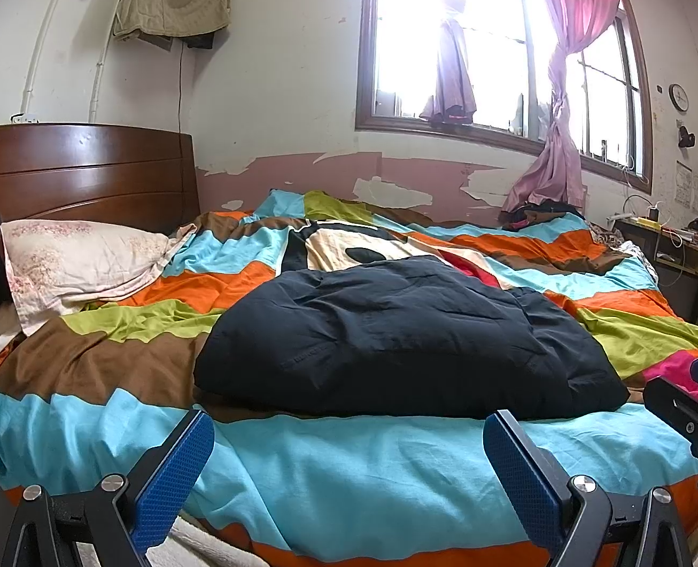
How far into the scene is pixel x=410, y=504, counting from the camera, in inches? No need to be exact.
Maybe 8 in.
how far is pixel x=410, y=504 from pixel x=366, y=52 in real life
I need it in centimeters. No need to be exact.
Approximately 177 cm.
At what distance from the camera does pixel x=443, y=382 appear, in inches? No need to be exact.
12 in from the camera.
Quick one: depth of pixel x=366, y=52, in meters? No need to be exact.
1.35 m or so.
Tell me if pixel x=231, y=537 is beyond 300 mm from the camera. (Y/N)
N
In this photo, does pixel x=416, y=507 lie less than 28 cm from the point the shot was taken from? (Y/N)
Y
